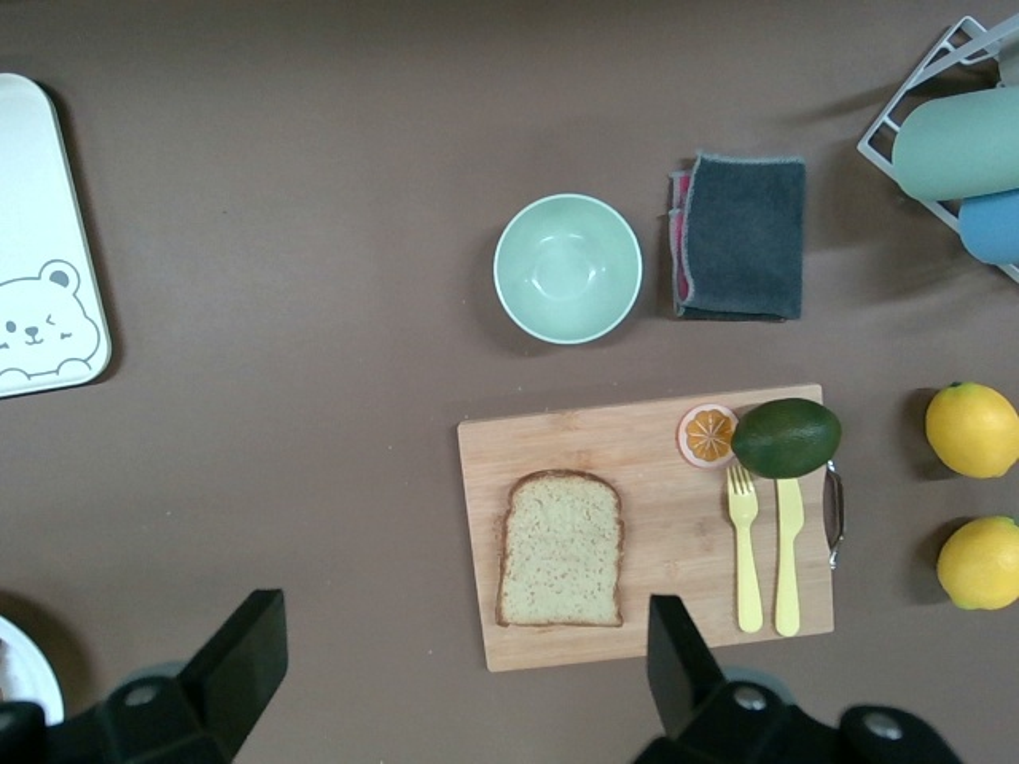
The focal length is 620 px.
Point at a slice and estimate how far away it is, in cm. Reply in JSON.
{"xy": [561, 549], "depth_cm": 56.0}
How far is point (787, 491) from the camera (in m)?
0.553
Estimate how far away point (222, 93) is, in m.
0.532
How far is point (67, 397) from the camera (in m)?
0.558
